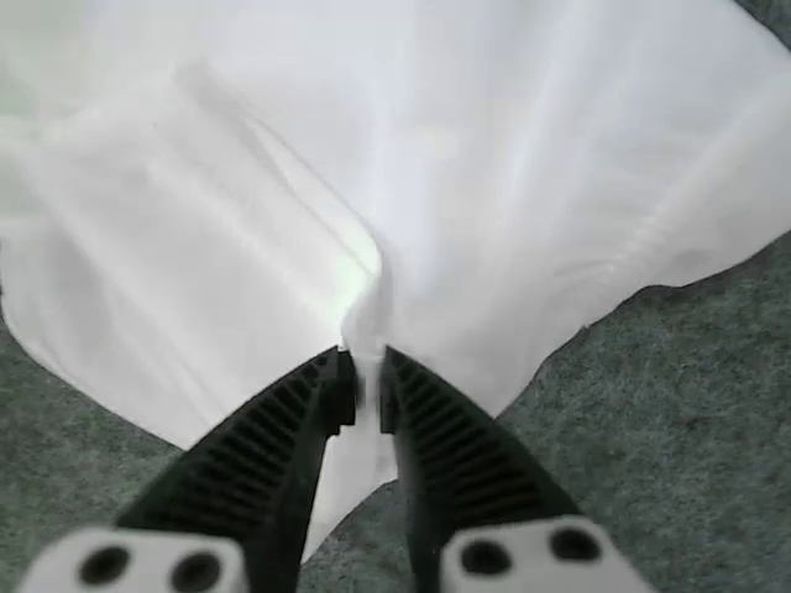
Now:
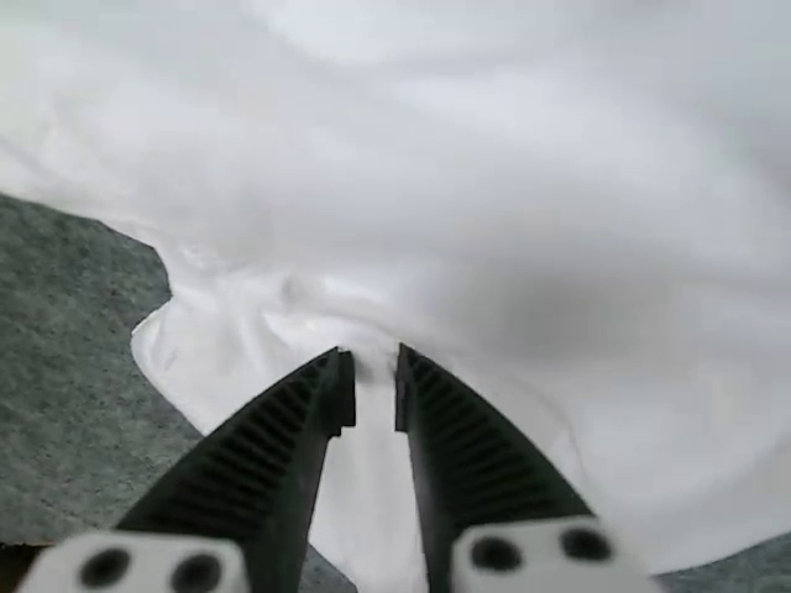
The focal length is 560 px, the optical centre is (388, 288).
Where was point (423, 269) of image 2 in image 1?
[282, 170]
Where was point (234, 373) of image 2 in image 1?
[152, 344]
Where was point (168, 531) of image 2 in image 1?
on the gripper
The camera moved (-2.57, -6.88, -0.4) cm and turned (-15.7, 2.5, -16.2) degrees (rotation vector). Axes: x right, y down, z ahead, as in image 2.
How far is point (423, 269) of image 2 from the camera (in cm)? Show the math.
Same point in image 1: (282, 170)
Lens distortion: small
With the camera's turn undone = (282, 170) rotated by (15.7, -2.5, 16.2) degrees = (308, -38)
Parallax in y = -38 - 269 = -307 px
Pixels from centre = -38 - 288 = -326 px
Depth = (focal length × move down - pixels from centre × move ahead) / parallax = (560 × (-6.88) - (-326) × (-0.4)) / (-307) = (-3852.8 - 130.4) / (-307) = -3983.2 / (-307) = 13.0 cm
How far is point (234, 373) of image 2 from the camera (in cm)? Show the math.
Same point in image 1: (152, 344)
Lens distortion: small
With the camera's turn undone = (152, 344) rotated by (15.7, -2.5, 16.2) degrees = (132, 115)
Parallax in y = 115 - 373 = -258 px
Pixels from centre = 115 - 288 = -173 px
Depth = (focal length × move down - pixels from centre × move ahead) / parallax = (560 × (-6.88) - (-173) × (-0.4)) / (-258) = (-3852.8 - 69.2) / (-258) = -3922 / (-258) = 15.2 cm
